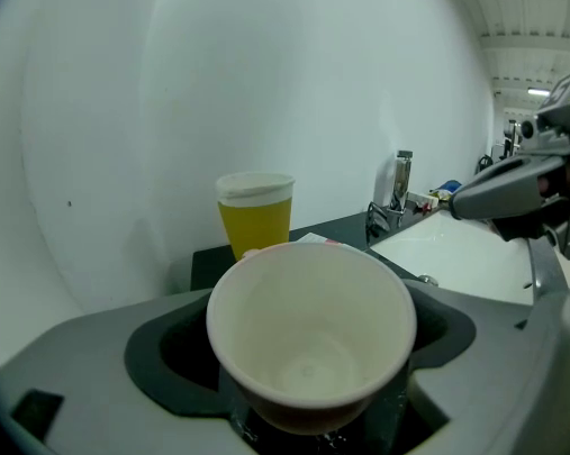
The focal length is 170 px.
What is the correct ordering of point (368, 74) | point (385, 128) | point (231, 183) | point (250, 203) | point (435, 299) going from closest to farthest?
point (435, 299), point (250, 203), point (231, 183), point (368, 74), point (385, 128)

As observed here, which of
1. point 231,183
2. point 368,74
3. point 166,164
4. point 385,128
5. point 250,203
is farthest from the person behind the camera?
point 385,128

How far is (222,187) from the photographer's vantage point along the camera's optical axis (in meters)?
0.164

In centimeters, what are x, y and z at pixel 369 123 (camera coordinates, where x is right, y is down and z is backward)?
(20.7, -26.1, -34.1)

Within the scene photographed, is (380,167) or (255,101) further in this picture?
(380,167)

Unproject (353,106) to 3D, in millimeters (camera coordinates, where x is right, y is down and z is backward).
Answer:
(151, -277, -307)

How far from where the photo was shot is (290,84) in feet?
0.803

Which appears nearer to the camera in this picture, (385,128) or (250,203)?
(250,203)

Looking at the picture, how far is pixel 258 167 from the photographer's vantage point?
0.951ft

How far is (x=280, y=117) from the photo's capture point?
0.266 metres

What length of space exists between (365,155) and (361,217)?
16.2 cm

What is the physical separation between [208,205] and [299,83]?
10.92 inches

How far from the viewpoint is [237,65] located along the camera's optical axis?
202 millimetres

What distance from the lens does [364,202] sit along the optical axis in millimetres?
434

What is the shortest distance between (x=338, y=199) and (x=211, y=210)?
280 mm

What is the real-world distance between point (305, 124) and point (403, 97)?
37.6cm

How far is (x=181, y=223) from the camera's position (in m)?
0.273

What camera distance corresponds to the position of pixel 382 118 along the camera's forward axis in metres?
0.351

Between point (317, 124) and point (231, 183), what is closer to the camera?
point (231, 183)

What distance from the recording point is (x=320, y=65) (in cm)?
24.3

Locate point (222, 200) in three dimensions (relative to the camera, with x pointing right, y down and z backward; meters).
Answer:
(-0.064, -0.026, -0.167)

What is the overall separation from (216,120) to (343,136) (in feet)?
0.864

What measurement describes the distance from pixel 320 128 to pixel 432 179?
640mm
